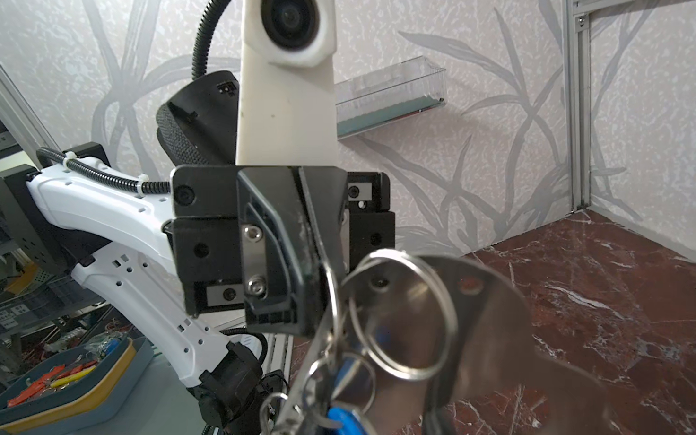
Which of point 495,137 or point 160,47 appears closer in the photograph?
point 160,47

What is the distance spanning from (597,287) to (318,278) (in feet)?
1.986

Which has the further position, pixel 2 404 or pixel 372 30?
pixel 2 404

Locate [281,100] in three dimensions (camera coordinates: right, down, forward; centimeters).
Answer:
(-2.9, -4.8, 14.7)

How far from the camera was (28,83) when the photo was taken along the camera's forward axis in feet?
2.012

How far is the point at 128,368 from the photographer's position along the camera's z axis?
703mm

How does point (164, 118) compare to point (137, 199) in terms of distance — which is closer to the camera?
point (164, 118)

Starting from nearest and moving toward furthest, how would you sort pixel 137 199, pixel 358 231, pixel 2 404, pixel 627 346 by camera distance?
pixel 358 231
pixel 137 199
pixel 627 346
pixel 2 404

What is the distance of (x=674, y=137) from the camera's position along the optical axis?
1.630 ft

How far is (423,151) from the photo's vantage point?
0.698 meters

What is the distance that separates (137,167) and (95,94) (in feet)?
0.430

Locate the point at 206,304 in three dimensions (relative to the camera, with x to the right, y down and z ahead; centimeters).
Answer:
(-6.6, 3.9, 15.4)

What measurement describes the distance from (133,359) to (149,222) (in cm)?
58.3

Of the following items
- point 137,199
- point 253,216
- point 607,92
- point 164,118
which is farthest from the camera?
point 607,92

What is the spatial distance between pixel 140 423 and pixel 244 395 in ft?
1.093

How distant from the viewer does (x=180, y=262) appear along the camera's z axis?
0.474 ft

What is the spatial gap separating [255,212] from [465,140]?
66.3 cm

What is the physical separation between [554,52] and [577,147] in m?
0.200

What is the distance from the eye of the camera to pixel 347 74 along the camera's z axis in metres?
0.637

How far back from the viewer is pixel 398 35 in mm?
619

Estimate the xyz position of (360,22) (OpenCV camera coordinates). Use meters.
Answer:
(0.026, -0.336, 0.608)

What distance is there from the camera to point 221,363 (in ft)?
1.452

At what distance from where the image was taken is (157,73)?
62.0cm
